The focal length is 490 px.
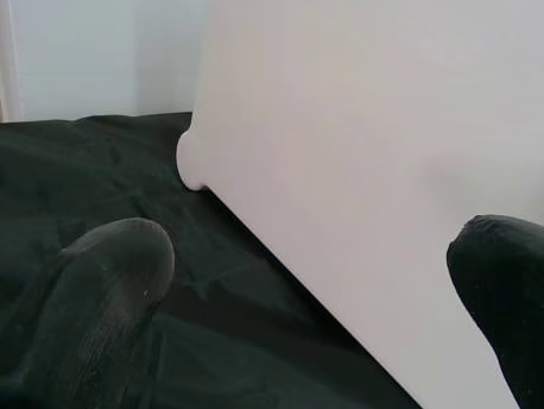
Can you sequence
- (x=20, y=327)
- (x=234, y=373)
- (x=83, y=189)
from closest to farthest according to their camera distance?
1. (x=20, y=327)
2. (x=234, y=373)
3. (x=83, y=189)

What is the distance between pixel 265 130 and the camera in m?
0.34

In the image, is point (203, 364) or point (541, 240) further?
point (203, 364)

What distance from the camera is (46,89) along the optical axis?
51.0 cm

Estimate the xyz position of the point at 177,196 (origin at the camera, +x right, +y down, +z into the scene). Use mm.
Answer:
(-87, -7, 442)

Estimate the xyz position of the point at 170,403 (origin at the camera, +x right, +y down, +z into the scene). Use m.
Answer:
(-0.052, 0.101, 0.242)

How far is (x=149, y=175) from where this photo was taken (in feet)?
1.49

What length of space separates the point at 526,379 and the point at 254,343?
21.6cm

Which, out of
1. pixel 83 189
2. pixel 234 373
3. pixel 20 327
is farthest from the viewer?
pixel 83 189

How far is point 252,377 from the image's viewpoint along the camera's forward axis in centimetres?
25.9

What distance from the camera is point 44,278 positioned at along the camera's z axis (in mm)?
69

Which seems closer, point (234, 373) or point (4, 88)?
point (234, 373)

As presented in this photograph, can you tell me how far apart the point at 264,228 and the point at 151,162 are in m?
0.16

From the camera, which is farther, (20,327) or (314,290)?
(314,290)

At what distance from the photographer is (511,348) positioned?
0.267 ft

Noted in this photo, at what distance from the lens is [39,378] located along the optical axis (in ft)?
0.19

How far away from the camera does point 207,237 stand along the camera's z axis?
0.38 metres

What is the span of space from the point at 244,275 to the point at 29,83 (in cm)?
33.3

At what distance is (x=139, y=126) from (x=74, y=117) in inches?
3.25

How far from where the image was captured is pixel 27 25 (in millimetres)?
483

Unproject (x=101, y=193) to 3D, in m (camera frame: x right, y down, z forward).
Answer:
(-0.151, -0.010, 0.426)

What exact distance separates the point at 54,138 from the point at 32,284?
44.1 cm

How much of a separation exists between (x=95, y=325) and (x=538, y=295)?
2.60 inches
